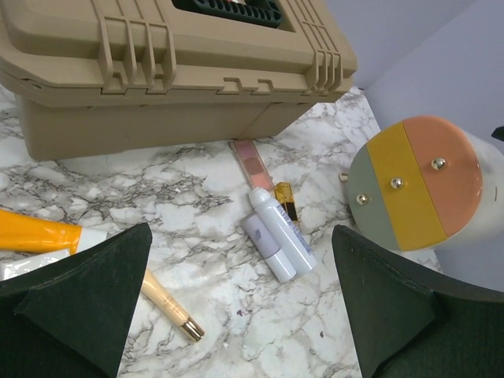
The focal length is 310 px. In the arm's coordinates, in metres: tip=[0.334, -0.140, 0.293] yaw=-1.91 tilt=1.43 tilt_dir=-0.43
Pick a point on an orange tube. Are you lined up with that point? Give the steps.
Orange tube: pixel (27, 234)
Spot straight below the gripper: (119, 313)
Error right in the image ≈ -0.112 m
Error up in the image ≈ 0.067 m
Image right, in the arm's axes = (cos(yaw), sin(yaw)) = (cos(-1.91), sin(-1.91)) = (-0.333, -0.943)
Image up, in the arm's axes = (-sin(yaw), cos(yaw)) = (0.943, -0.333)
Move = error right * image right + error up * image up = -0.112 * (-0.333, -0.943) + 0.067 * (0.943, -0.333) = (0.100, 0.083) m
Target = tip + move = (0.334, -0.140) + (0.100, 0.083) = (0.434, -0.057) m
Length of the move = sqrt(0.100^2 + 0.083^2) = 0.130 m
Lined up (within 0.02 m)? 0.130 >= 0.02, so no
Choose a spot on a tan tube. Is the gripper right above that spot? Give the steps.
Tan tube: pixel (153, 289)
Spot straight below the gripper: (119, 313)
Error right in the image ≈ 0.031 m
Error up in the image ≈ 0.028 m
Image right, in the arm's axes = (cos(yaw), sin(yaw)) = (cos(-1.91), sin(-1.91)) = (-0.333, -0.943)
Image up, in the arm's axes = (-sin(yaw), cos(yaw)) = (0.943, -0.333)
Move = error right * image right + error up * image up = 0.031 * (-0.333, -0.943) + 0.028 * (0.943, -0.333) = (0.016, -0.039) m
Target = tip + move = (0.334, -0.140) + (0.016, -0.039) = (0.350, -0.179) m
Length of the move = sqrt(0.016^2 + (-0.039)^2) = 0.042 m
Lined up (within 0.02 m)? 0.042 >= 0.02, so no
